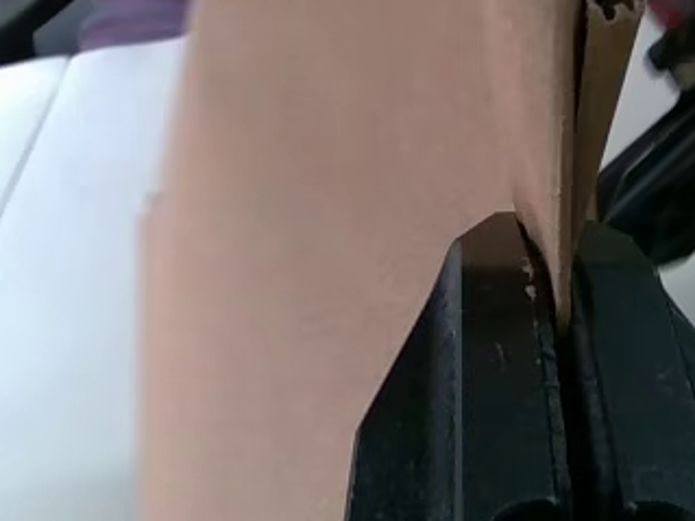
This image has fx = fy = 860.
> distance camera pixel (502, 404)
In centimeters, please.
6.4 cm
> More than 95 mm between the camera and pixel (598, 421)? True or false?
False
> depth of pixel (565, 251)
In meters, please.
0.076 m
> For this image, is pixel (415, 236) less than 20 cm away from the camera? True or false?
True
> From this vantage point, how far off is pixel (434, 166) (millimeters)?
112 mm
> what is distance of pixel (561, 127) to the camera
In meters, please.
0.074 m
